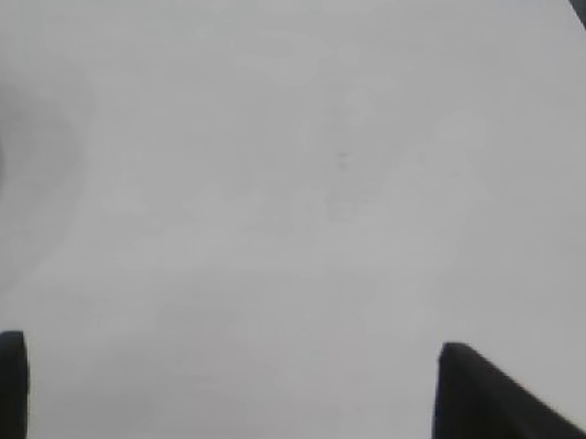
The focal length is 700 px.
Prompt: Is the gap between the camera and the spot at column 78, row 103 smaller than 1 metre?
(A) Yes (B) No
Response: A

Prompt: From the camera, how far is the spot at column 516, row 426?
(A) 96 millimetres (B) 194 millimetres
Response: A

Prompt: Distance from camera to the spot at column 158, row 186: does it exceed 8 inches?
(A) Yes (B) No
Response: A

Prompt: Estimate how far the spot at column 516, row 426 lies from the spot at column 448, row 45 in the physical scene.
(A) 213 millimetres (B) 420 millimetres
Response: B

